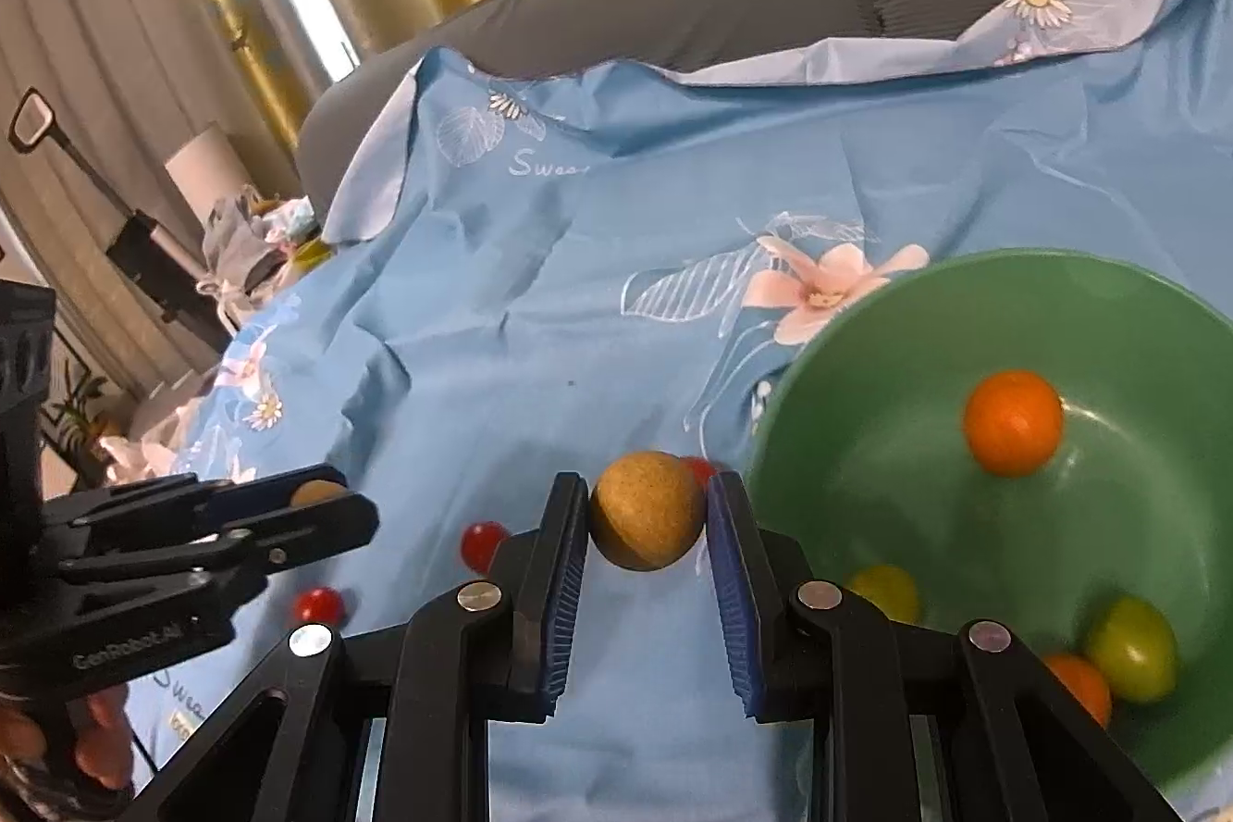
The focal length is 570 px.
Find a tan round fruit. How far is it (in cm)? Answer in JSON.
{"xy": [647, 515], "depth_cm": 11.2}
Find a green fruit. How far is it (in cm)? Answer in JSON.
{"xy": [883, 586], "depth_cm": 16.9}
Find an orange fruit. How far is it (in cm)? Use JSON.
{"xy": [1012, 415], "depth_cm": 19.0}
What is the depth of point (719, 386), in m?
0.28
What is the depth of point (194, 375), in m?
1.62
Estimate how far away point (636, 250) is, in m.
0.41
